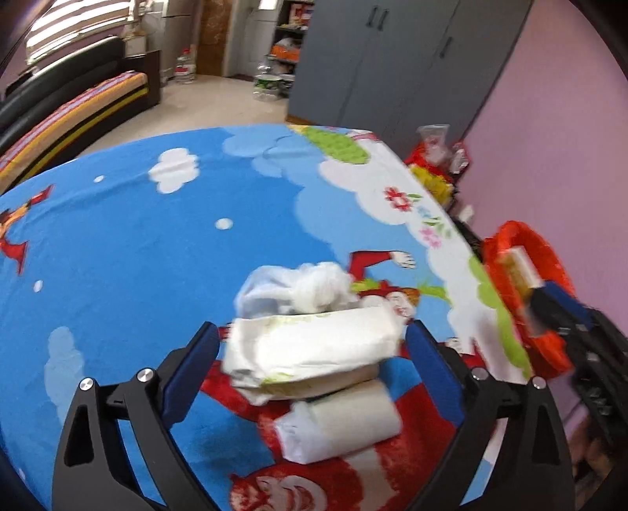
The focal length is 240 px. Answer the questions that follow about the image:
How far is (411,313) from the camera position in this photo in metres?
0.191

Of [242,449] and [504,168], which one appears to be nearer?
[242,449]

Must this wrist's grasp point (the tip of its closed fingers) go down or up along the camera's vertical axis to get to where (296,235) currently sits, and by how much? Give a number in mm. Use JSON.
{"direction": "up", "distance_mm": 55}

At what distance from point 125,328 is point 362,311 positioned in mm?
161

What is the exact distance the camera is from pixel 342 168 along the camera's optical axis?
11.31 inches

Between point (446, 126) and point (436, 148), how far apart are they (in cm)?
17.7

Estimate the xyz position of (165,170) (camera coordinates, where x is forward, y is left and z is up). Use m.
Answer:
(0.221, 0.165, 0.098)

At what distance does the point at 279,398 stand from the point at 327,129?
1.206ft

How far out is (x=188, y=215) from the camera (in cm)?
19.5

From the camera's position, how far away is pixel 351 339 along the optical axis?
0.358ft

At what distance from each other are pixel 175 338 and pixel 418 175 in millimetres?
1153

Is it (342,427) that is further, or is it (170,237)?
(170,237)

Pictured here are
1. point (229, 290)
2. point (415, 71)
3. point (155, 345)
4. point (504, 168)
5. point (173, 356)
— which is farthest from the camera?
point (415, 71)

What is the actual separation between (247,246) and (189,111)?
199.2cm

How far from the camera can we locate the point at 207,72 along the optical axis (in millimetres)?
2154

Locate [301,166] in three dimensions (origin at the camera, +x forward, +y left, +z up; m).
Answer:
(0.270, 0.014, 0.108)

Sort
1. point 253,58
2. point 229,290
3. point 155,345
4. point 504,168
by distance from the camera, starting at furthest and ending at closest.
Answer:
point 253,58
point 504,168
point 229,290
point 155,345

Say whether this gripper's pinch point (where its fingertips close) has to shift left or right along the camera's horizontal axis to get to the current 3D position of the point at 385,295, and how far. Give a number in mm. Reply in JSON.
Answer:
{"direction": "right", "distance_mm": 61}

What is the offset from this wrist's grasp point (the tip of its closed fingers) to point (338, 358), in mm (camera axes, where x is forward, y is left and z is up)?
(-28, -12, -11)

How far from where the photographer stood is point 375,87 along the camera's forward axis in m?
1.207

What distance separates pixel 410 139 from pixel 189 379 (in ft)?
5.634

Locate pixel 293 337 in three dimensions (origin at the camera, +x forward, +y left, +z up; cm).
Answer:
(11.5, 0.9, -3.9)

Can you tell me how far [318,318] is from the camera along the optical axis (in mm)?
126

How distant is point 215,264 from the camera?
17.6cm

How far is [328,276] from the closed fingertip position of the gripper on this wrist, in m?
0.034

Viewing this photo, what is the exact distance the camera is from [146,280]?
0.152m

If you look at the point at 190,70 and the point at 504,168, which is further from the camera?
the point at 190,70
